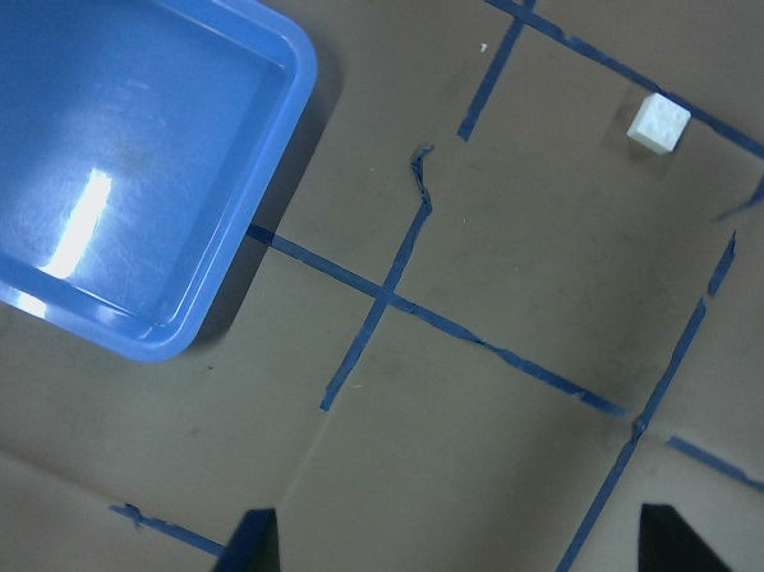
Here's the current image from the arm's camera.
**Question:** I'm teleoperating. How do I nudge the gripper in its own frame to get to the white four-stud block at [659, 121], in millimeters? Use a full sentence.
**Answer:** In gripper coordinates, the offset from the fingertips to the white four-stud block at [659, 121] is 171 millimeters to the right, 167 millimeters up and 304 millimeters forward.

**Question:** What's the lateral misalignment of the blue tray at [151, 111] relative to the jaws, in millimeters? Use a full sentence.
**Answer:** Laterally, the blue tray at [151, 111] lies away from the gripper tips by 204 millimeters to the left.

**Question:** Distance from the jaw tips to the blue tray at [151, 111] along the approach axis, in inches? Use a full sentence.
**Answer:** The fingertips would draw even with the blue tray at [151, 111] after a forward move of 11.3 inches.

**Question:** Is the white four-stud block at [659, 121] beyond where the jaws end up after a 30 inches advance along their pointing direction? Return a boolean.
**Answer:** False

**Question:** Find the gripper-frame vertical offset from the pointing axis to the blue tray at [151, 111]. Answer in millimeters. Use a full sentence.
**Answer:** The TCP, moving up or down in the tool frame to center on the blue tray at [151, 111], needs to go 172 millimeters up.

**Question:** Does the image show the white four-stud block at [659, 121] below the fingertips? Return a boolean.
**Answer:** False.

